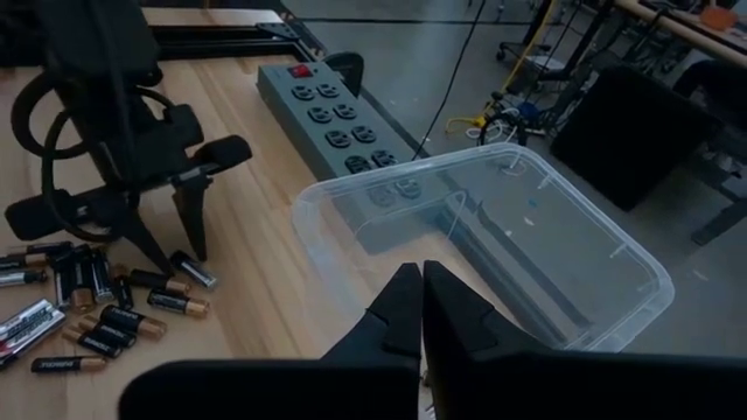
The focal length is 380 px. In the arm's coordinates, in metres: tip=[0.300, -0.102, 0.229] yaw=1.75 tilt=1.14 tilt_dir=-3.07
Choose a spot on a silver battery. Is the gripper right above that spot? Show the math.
Silver battery: pixel (48, 322)
Going straight down, the gripper lands: below the image
Gap right in the image: about -0.217 m
Gap up in the image: about 0.075 m
Image right, in the arm's axes = (cos(yaw), sin(yaw)) = (cos(1.75), sin(1.75)) = (-0.178, 0.984)
Image up, in the arm's axes = (-sin(yaw), cos(yaw)) = (-0.984, -0.178)
Move = gap right * image right + gap up * image up = -0.217 * (-0.178, 0.984) + 0.075 * (-0.984, -0.178) = (-0.035, -0.227) m
Goal = tip + move = (0.300, -0.102) + (-0.035, -0.227) = (0.265, -0.329) m
Distance to move = sqrt((-0.035)^2 + (-0.227)^2) = 0.230 m
Lined up (within 0.02 m)? 0.230 >= 0.02, so no
